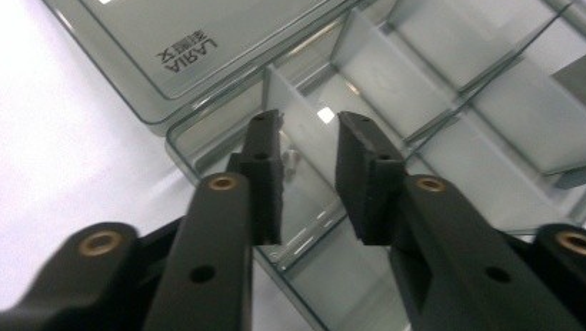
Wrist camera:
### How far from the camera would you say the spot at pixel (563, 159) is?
15.8 centimetres.

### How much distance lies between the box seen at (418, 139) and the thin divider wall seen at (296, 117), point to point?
6.7 centimetres.

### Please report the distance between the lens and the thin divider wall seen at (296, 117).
13.5 centimetres.

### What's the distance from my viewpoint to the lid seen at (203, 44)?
14.7 centimetres.

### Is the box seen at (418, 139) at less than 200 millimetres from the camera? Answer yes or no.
Yes.

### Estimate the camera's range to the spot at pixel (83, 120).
14.8 centimetres.

